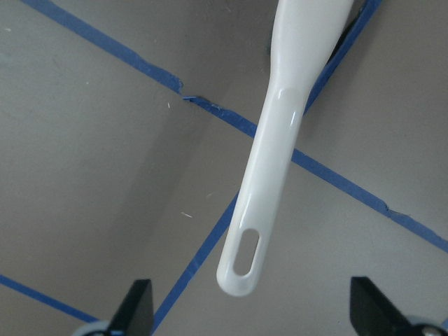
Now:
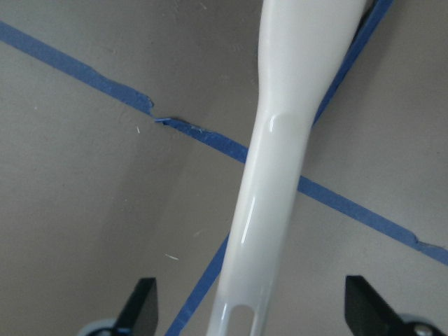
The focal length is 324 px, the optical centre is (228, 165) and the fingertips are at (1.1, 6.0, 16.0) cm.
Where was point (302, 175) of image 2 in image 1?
[297, 148]
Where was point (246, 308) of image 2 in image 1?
[254, 231]
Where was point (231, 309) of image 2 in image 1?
[242, 232]
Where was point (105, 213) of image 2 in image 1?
[134, 174]
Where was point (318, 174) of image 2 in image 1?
[310, 149]
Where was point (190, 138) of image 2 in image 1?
[209, 114]
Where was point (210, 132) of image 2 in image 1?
[226, 110]
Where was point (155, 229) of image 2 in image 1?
[175, 190]
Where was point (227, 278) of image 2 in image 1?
[239, 216]
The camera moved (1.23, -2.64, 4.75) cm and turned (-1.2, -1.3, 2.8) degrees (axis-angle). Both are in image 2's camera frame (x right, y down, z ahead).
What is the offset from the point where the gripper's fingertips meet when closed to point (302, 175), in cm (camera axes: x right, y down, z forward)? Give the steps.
Match in image 1: (297, 148)
Lens distortion: small
Corrected for the turn = (297, 148) rotated by (1.2, 1.3, -2.8) degrees = (304, 138)
Disparity in y = 138 - 175 = -37 px
Pixels from centre = 138 - 165 = -27 px
Depth = (focal length * move down - pixels from centre * move ahead) / disparity = (324 * (-2.64) - (-27) * 4.75) / (-37) = (-855.36 - (-128.25)) / (-37) = -727.11 / (-37) = 19.7 cm
Right of the camera = (x - centre x) * depth / focal length = (302 - 228) * 19.7 / 324 = 4.5 cm
Down from the camera = (y - centre y) * depth / focal length = (175 - 165) * 19.7 / 324 = 0.6 cm
Offset = (right, down, depth) - fingertips = (4.5, 0.6, 19.7) - (1.1, 6.0, 16.0) = (3.4, -5.4, 3.7) cm
Is that point where the fingertips would close? no
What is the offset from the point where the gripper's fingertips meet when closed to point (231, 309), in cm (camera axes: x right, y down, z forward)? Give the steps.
Match in image 1: (242, 232)
Lens distortion: small
Corrected for the turn = (242, 232) rotated by (1.2, 1.3, -2.8) degrees = (252, 224)
Disparity in y = 224 - 309 = -85 px
Pixels from centre = 224 - 165 = 59 px
Depth = (focal length * move down - pixels from centre * move ahead) / disparity = (324 * (-2.64) - 59 * 4.75) / (-85) = (-855.36 - 280.25) / (-85) = -1135.61 / (-85) = 13.4 cm
Right of the camera = (x - centre x) * depth / focal length = (231 - 228) * 13.4 / 324 = 0.1 cm
Down from the camera = (y - centre y) * depth / focal length = (309 - 165) * 13.4 / 324 = 6.0 cm
Offset = (right, down, depth) - fingertips = (0.1, 6.0, 13.4) - (1.1, 6.0, 16.0) = (-1.0, 0.0, -2.6) cm
Is that point where the fingertips would close? maybe
